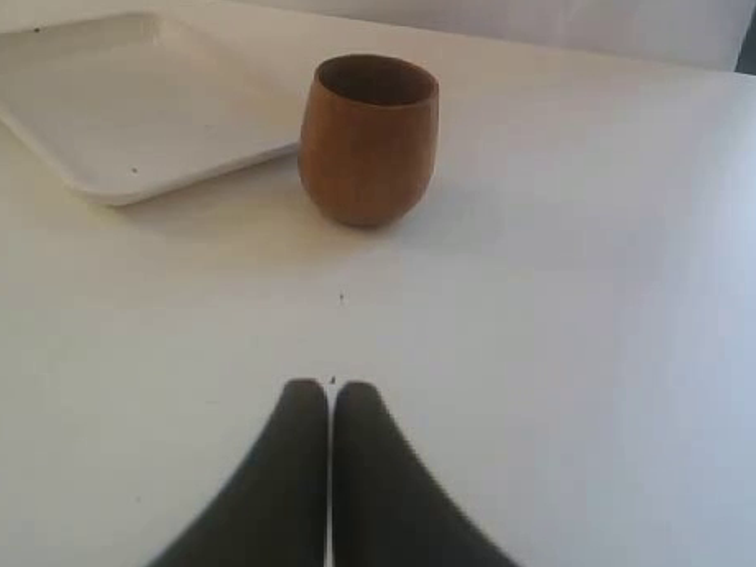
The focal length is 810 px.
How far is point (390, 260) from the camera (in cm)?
42.4
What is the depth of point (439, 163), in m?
0.52
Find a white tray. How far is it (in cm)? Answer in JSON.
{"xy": [132, 102], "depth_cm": 54.1}
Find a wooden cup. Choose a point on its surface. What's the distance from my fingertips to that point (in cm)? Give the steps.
Where the fingertips would meet: pixel (332, 475), depth ≈ 12.0 cm
Wooden cup: pixel (368, 127), depth ≈ 39.7 cm
Forward = object depth − fingertip depth = 39.7 − 12.0 = 27.7 cm
Right of the fingertips ≈ 2.1 cm
Down from the fingertips ≈ -9.3 cm
Straight-line distance = √(forward² + right² + down²) = √(27.7² + 2.1² + (-9.3)²) = 29.3 cm
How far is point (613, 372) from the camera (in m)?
0.37
